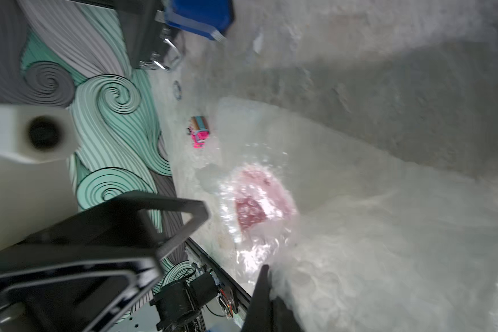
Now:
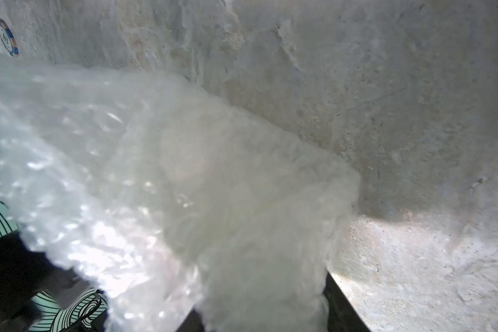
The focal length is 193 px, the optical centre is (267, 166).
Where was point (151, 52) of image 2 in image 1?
[259, 100]
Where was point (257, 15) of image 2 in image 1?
[324, 81]
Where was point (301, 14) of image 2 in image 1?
[351, 80]
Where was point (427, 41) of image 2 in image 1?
[431, 97]
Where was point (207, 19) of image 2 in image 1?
[294, 82]
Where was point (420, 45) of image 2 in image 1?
[427, 99]
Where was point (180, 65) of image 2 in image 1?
[275, 107]
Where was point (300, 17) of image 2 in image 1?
[350, 82]
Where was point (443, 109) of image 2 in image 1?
[447, 139]
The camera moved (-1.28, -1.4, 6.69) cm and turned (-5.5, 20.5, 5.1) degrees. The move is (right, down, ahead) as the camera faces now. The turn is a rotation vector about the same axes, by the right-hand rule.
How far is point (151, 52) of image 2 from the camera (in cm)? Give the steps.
Same point in image 1: (259, 100)
Lens distortion: small, but non-square pixels can throw off triangulation
Depth ≈ 14.4 cm
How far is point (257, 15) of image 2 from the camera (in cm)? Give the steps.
Same point in image 1: (324, 81)
Lens distortion: small, but non-square pixels can throw off triangulation
Depth ≈ 10.2 cm
